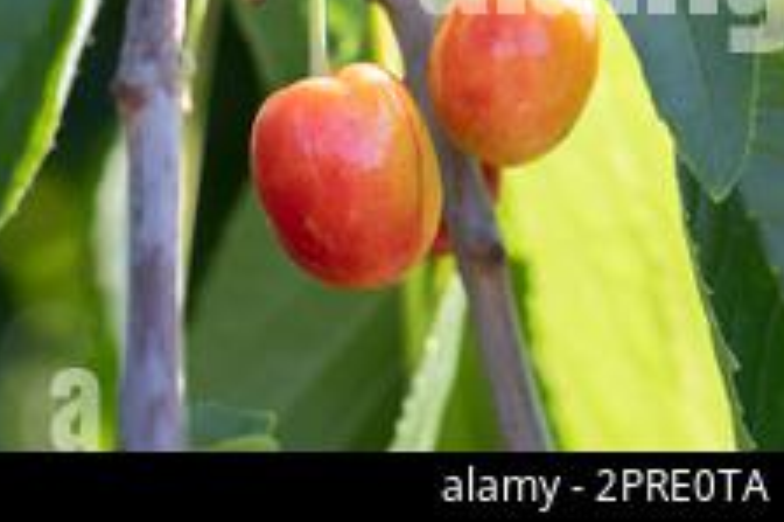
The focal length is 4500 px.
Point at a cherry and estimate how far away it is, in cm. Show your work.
Location: (348, 176)
Edges: (316, 78), (379, 285)
Span in pixels = sqrt((379 - 316)^2 + (285 - 78)^2) = 216 px
Actual span ≈ 2.1 cm
Depth = focal length * actual span / span in pixels = 4500 * 2.1 / 216 = 43.8 cm
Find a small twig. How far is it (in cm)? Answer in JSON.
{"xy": [414, 57], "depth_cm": 47.6}
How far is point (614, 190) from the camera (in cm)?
55.3
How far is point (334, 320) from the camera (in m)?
0.599
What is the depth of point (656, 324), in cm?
55.8
